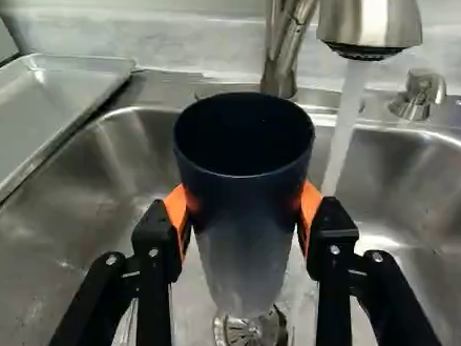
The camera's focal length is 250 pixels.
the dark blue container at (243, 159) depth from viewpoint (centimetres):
19.7
